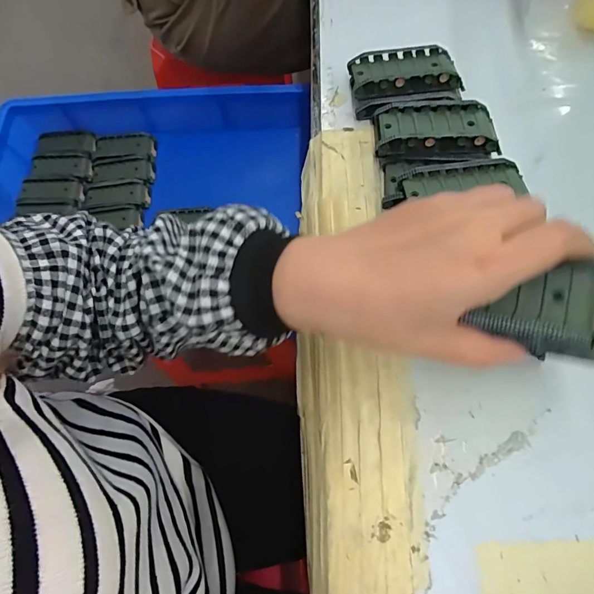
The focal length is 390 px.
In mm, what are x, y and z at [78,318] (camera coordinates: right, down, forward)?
(-133, 13, 239)

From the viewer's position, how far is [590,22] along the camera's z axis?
1.227 ft

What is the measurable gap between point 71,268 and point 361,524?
0.235 meters

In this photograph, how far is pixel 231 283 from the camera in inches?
8.10

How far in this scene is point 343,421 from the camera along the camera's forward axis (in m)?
0.257

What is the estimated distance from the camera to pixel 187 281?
219 mm

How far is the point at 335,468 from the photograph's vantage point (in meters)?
0.251

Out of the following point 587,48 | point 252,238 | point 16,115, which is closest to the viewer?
point 252,238

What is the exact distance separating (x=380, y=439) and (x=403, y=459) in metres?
0.019

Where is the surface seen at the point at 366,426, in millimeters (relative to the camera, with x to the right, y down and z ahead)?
(46, 84, 256)

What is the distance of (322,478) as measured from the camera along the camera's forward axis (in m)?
0.251

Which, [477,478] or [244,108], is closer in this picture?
[477,478]

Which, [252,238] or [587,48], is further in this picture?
[587,48]

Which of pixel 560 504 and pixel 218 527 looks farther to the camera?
pixel 218 527

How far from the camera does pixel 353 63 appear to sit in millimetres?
357

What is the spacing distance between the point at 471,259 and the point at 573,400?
0.538ft

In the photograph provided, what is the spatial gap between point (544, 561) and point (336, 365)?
0.542ft

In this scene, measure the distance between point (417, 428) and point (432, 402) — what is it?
0.020 m

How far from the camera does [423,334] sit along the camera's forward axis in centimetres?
18.9

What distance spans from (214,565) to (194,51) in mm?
799

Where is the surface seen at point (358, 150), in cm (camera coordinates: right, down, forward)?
(5.4, -12.8, 34.5)

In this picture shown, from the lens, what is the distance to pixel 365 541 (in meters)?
0.237

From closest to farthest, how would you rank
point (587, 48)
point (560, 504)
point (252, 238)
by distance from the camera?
point (252, 238), point (560, 504), point (587, 48)
